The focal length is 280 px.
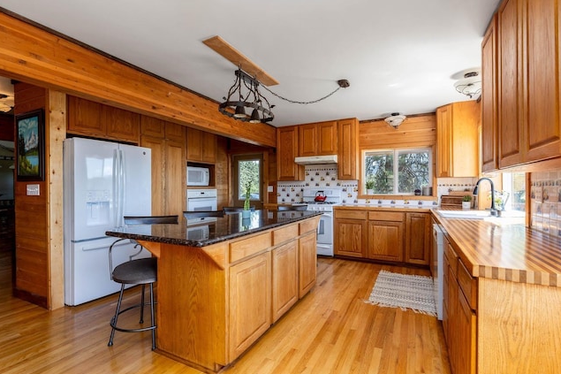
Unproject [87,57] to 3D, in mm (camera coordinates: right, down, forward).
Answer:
(-1530, -1032, 2205)

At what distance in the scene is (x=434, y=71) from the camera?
8.90 feet

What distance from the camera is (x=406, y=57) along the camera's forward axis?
242cm

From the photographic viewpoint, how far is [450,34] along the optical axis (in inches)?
81.0

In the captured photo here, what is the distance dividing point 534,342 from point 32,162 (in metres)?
3.99

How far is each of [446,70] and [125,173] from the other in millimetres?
3519

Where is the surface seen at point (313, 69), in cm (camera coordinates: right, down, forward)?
(31, -113, 266)

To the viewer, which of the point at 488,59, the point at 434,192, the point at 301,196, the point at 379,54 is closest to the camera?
the point at 488,59

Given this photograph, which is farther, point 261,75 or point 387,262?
point 387,262

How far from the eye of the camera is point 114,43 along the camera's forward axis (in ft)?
7.12

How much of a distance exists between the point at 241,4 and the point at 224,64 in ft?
2.79

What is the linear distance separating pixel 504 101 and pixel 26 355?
3498 millimetres

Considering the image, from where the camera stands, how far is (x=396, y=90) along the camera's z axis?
3.25 metres

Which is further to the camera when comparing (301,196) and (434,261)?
(301,196)

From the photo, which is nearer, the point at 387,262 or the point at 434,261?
the point at 434,261

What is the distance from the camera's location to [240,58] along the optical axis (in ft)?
7.82

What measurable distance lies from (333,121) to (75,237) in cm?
388

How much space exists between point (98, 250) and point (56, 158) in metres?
1.00

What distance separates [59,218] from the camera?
108 inches

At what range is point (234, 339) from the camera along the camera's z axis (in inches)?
71.1

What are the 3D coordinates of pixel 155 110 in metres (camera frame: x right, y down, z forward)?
(-1.25, -0.76, 2.78)

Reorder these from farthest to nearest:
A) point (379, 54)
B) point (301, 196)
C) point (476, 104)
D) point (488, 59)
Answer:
1. point (301, 196)
2. point (476, 104)
3. point (379, 54)
4. point (488, 59)

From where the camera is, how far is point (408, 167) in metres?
4.60
